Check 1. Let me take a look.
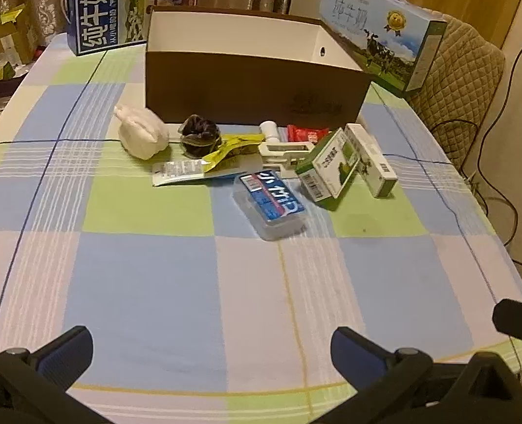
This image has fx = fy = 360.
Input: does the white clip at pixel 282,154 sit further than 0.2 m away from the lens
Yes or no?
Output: yes
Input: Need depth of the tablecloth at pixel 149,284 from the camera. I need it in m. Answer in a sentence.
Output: It's roughly 0.34 m from the lens.
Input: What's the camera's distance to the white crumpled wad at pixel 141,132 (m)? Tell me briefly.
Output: Maybe 0.41 m.
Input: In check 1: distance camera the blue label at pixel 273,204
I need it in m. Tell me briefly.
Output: 0.40 m from the camera.
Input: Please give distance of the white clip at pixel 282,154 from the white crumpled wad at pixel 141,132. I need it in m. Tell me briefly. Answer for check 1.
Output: Around 0.19 m, point to point.
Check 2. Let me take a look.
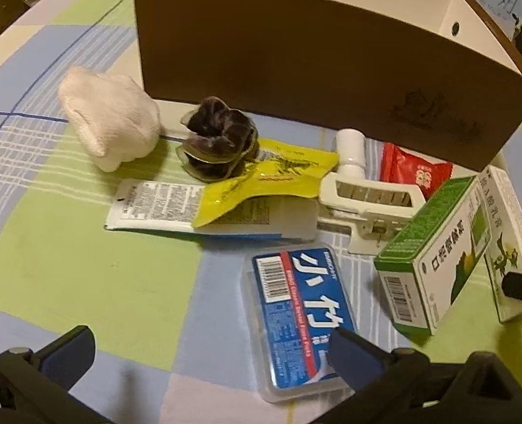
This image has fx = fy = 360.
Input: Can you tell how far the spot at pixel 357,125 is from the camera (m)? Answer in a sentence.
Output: The depth is 0.31 m.
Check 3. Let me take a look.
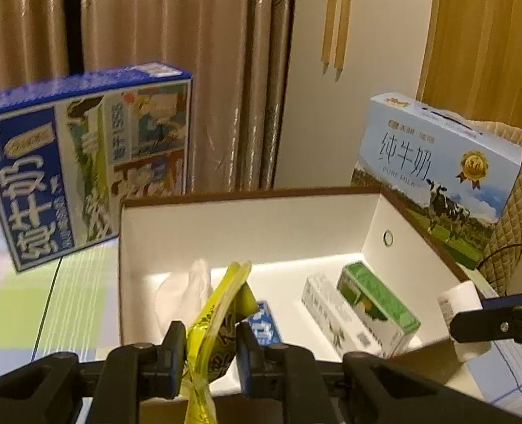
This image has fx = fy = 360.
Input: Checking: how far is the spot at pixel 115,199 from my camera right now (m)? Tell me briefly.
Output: About 0.46 m.
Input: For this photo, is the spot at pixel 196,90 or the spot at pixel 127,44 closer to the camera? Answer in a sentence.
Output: The spot at pixel 127,44 is closest.
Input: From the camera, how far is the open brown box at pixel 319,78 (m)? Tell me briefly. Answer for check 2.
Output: 0.27 m.
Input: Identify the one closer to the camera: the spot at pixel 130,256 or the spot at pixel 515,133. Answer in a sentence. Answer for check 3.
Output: Pretty sure it's the spot at pixel 130,256.
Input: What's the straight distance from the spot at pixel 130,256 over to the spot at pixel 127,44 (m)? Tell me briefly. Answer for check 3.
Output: Straight line: 1.11 m.
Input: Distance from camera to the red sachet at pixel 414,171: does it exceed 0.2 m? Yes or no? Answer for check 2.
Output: yes
